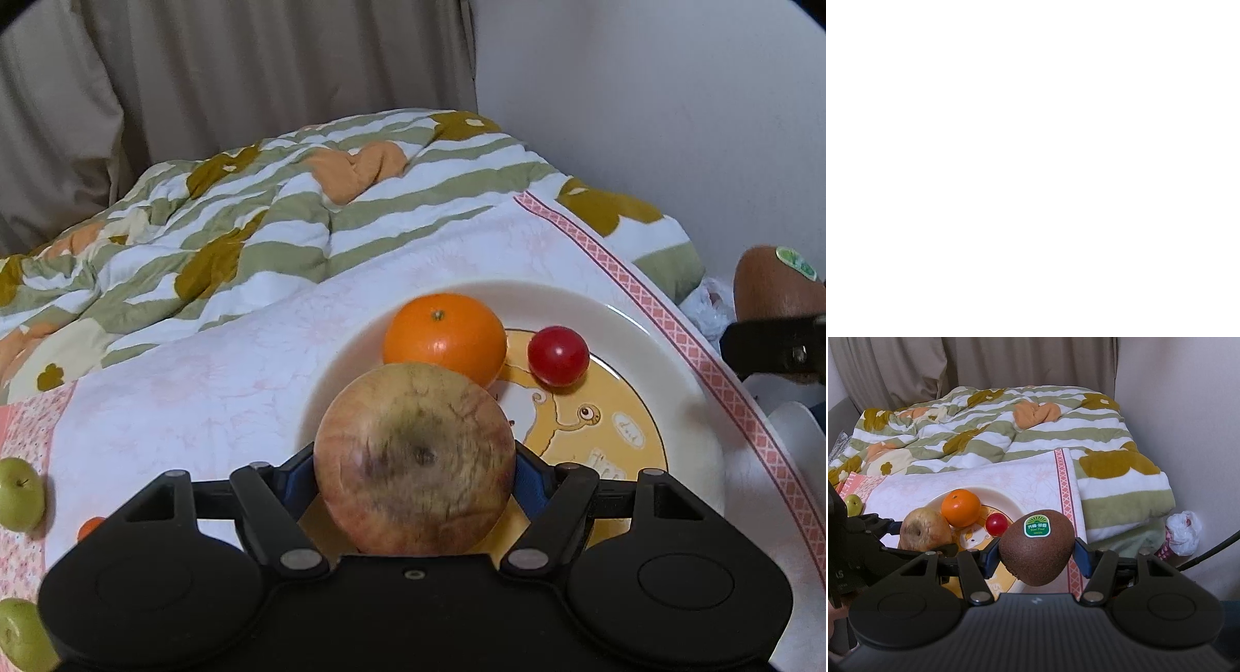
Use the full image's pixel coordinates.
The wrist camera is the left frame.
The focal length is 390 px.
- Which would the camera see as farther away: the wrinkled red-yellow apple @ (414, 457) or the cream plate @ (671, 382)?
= cream plate
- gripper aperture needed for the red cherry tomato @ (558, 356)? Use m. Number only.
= 0.033
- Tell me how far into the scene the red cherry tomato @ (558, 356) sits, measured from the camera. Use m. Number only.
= 0.185
